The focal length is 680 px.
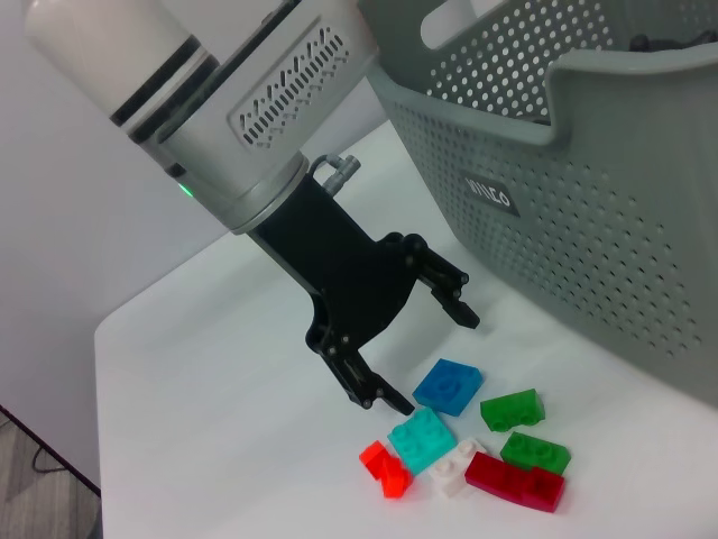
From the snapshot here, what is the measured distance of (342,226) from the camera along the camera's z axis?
0.365m

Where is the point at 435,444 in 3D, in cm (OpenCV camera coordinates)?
(4.0, 9.7, 38.7)

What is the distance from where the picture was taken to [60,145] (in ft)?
2.327

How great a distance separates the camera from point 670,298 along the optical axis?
284 millimetres

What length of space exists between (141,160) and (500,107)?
40.2 cm

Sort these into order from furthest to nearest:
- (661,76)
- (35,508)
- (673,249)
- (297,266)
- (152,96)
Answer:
(35,508)
(297,266)
(152,96)
(673,249)
(661,76)

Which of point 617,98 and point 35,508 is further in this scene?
point 35,508

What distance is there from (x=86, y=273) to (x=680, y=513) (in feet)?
2.153

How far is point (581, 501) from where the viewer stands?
32.9 cm

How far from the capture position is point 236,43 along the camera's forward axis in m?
0.735

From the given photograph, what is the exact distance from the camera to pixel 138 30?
29.0 cm

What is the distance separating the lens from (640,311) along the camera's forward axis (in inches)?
12.21

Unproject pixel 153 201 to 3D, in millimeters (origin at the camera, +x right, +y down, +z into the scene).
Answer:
(-238, -80, 764)

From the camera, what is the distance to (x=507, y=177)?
13.28 inches

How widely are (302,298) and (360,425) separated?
0.184 m

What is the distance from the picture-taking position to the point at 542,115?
1.854ft

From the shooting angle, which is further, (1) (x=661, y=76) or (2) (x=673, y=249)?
(2) (x=673, y=249)

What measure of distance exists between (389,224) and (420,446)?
0.900ft

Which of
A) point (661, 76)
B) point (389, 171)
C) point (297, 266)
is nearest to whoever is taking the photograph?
point (661, 76)

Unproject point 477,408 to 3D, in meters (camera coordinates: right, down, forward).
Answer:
(0.066, 0.081, 0.406)

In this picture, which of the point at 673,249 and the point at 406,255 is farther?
the point at 406,255

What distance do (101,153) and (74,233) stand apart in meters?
0.093

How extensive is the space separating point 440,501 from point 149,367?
0.369 metres
